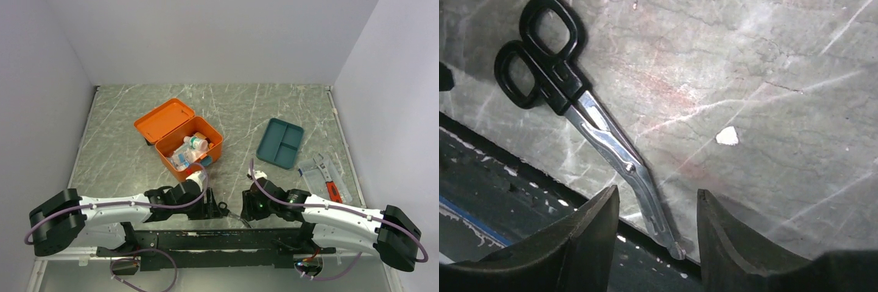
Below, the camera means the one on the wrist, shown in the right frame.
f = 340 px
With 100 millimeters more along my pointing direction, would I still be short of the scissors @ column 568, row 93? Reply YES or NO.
NO
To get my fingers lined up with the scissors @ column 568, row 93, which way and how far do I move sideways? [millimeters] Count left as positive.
44
